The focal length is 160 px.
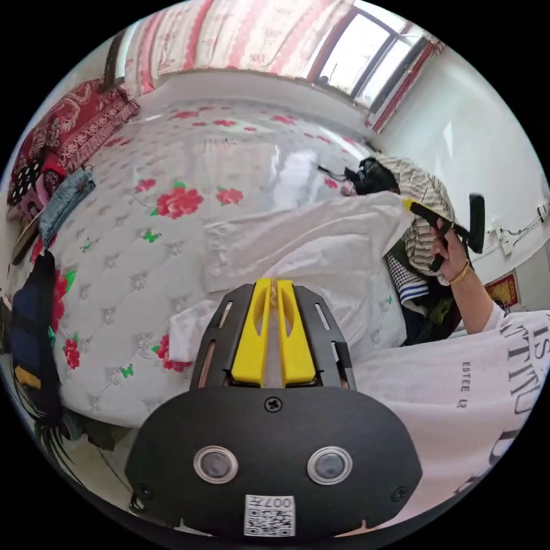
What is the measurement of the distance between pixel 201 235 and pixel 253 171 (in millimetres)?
399

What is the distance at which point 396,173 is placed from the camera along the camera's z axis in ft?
1.799

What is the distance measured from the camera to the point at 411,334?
555 millimetres

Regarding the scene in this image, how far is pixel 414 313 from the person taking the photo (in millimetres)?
565

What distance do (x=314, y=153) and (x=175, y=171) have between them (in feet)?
2.758

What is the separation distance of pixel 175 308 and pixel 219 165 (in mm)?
600

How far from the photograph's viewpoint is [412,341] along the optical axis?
56.3 cm

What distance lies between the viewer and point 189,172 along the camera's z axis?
515mm

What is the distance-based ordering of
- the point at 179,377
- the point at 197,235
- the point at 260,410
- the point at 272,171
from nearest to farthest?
the point at 260,410 → the point at 179,377 → the point at 197,235 → the point at 272,171

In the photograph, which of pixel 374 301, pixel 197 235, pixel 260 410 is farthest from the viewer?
pixel 374 301

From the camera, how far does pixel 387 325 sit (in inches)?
19.86

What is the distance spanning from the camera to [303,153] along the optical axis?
80.0 cm

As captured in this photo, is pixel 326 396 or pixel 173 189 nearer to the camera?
pixel 326 396

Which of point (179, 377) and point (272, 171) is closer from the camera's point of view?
point (179, 377)

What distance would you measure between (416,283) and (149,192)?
44.66 inches

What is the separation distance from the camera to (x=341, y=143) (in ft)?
3.791

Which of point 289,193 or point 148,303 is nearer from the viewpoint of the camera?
point 148,303

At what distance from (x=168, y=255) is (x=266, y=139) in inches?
35.58

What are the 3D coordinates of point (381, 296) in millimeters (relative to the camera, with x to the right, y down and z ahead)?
(407, 66, 548)

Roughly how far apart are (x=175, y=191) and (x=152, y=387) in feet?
2.008

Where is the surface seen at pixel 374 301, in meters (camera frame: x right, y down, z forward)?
(0.359, 0.079, 0.525)

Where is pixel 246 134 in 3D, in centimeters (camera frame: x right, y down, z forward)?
(-18.9, -87.8, 73.7)

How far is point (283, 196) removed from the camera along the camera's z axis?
1.921 feet
